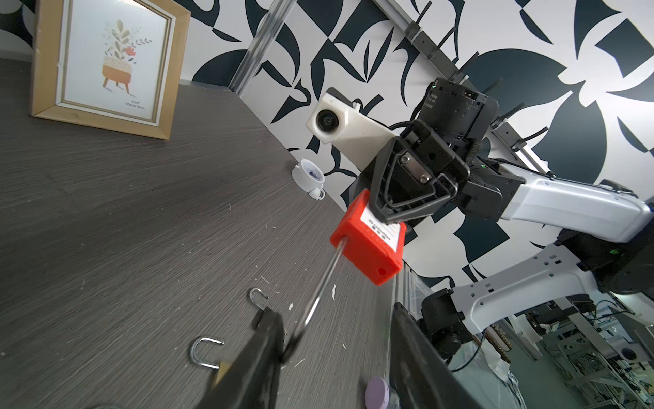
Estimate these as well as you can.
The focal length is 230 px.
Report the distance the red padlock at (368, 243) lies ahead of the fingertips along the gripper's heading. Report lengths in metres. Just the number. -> 0.035
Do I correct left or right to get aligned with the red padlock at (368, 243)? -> right
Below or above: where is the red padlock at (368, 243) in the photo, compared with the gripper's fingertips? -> above
